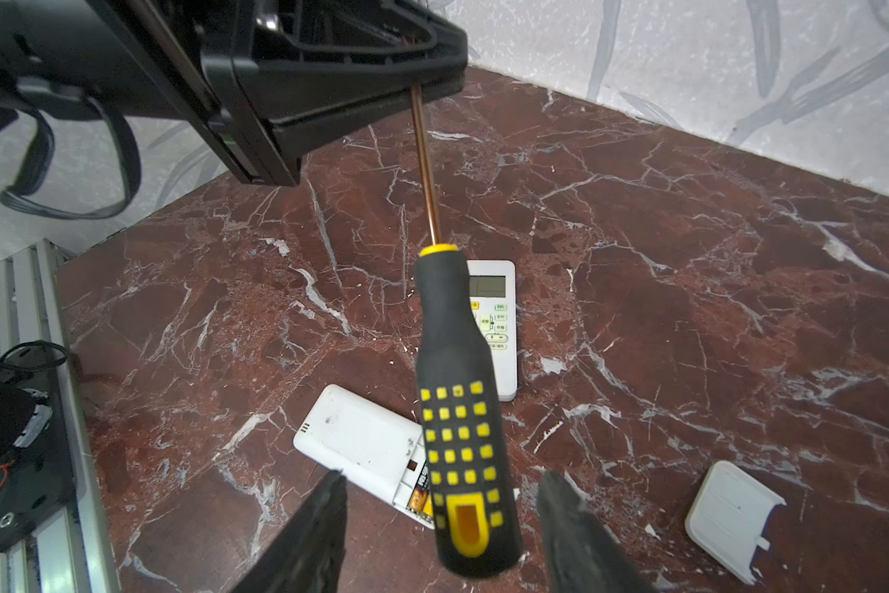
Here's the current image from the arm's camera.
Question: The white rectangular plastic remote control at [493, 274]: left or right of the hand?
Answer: right

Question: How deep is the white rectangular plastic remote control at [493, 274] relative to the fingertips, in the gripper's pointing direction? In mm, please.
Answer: 247

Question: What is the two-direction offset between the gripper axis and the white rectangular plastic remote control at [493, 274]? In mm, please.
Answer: right 58, down 54

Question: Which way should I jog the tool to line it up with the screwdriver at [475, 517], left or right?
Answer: right

